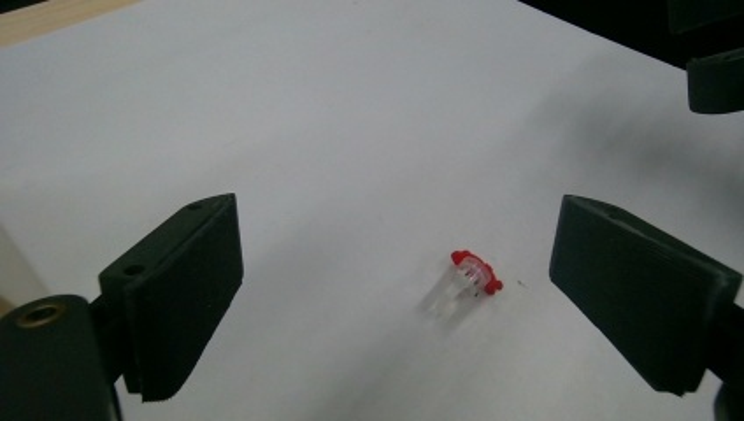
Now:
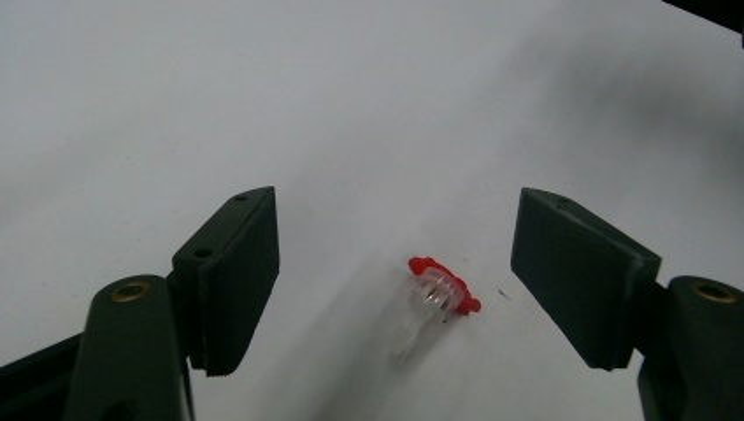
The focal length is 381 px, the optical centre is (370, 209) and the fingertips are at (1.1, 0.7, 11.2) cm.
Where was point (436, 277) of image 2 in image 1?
[471, 263]
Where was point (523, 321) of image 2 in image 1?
[535, 302]
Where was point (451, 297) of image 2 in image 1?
[481, 277]
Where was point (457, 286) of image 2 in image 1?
[485, 270]
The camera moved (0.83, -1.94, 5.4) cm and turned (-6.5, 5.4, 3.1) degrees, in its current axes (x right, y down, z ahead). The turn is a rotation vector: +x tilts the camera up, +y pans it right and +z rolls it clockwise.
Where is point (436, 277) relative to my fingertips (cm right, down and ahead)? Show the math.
Same point in image 1: (471, 263)
Lens distortion: small
Corrected for the turn = (471, 263) rotated by (6.5, -5.4, -3.1) degrees = (434, 214)
Shift in y = 214 - 277 = -63 px
Pixels from centre = 214 - 209 = 5 px
Depth = (focal length * move down - pixels from centre * move ahead) / shift = (381 * (-1.94) - 5 * 5.4) / (-63) = (-739.14 - 27) / (-63) = -766.14 / (-63) = 12.2 cm
Right of the camera = (x - centre x) * depth / focal length = (436 - 370) * 12.2 / 381 = 2.1 cm
Down from the camera = (y - centre y) * depth / focal length = (277 - 209) * 12.2 / 381 = 2.2 cm
Offset = (right, down, depth) - fingertips = (2.1, 2.2, 12.2) - (1.1, 0.7, 11.2) = (1.0, 1.5, 1.0) cm
Between the fingers? maybe
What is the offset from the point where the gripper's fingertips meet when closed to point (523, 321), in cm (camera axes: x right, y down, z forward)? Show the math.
Same point in image 1: (535, 302)
Lens distortion: small
Corrected for the turn = (535, 302) rotated by (6.5, -5.4, -3.1) degrees = (495, 247)
Shift in y = 247 - 321 = -74 px
Pixels from centre = 247 - 209 = 38 px
Depth = (focal length * move down - pixels from centre * move ahead) / shift = (381 * (-1.94) - 38 * 5.4) / (-74) = (-739.14 - 205.2) / (-74) = -944.34 / (-74) = 12.8 cm
Right of the camera = (x - centre x) * depth / focal length = (523 - 370) * 12.8 / 381 = 5.1 cm
Down from the camera = (y - centre y) * depth / focal length = (321 - 209) * 12.8 / 381 = 3.8 cm
Offset = (right, down, depth) - fingertips = (5.1, 3.8, 12.8) - (1.1, 0.7, 11.2) = (4.0, 3.1, 1.6) cm
Between the fingers? no
